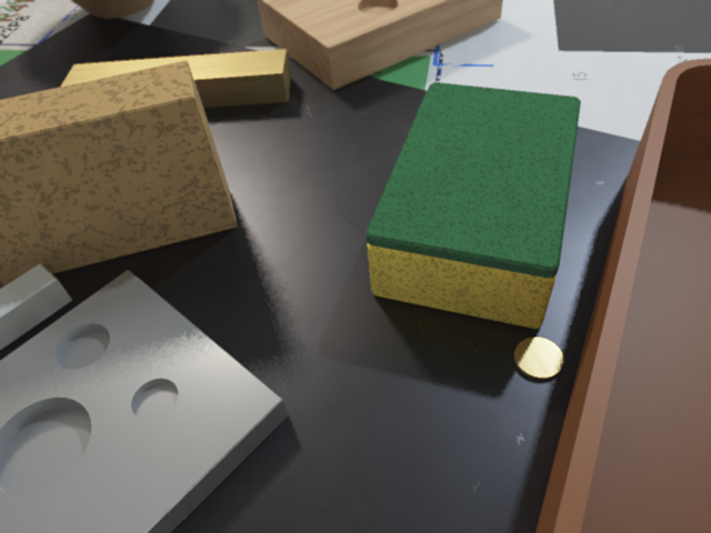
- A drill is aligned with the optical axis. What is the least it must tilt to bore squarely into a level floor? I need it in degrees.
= 41
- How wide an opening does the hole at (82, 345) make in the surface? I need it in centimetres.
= 2
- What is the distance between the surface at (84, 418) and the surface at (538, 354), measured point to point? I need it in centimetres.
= 17
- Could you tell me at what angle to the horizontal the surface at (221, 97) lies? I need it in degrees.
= 90
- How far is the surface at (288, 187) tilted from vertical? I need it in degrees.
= 90
